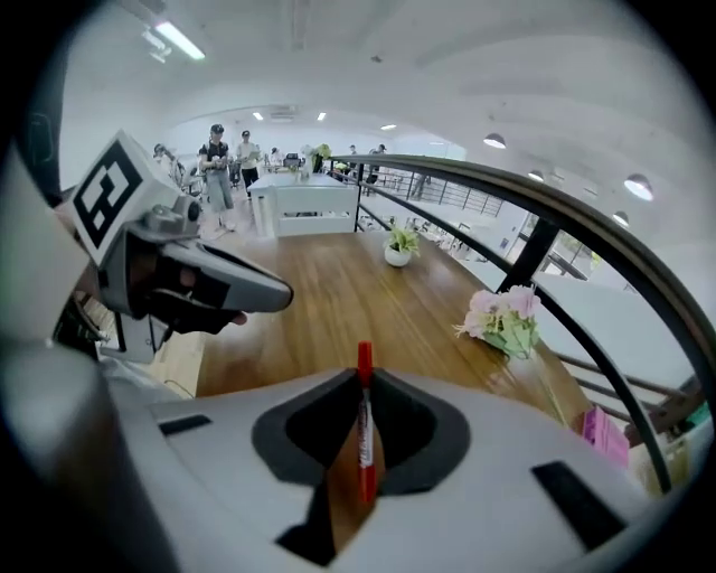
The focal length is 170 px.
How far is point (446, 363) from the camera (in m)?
0.215
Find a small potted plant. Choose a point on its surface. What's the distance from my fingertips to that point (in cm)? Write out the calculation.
Where the fingertips would meet: pixel (353, 363), depth: about 10.7 cm
Small potted plant: pixel (401, 243), depth: about 36.3 cm
Forward = object depth - fingertip depth = 36.3 - 10.7 = 25.6 cm
Right of the fingertips: about 8.9 cm
Down from the fingertips: about -14.4 cm
Total distance = sqrt(forward^2 + right^2 + down^2) = sqrt(25.6^2 + 8.9^2 + (-14.4)^2) = 30.7 cm
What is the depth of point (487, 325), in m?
0.218
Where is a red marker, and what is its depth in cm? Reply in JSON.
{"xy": [366, 360], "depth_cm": 11.0}
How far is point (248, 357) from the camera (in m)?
0.183
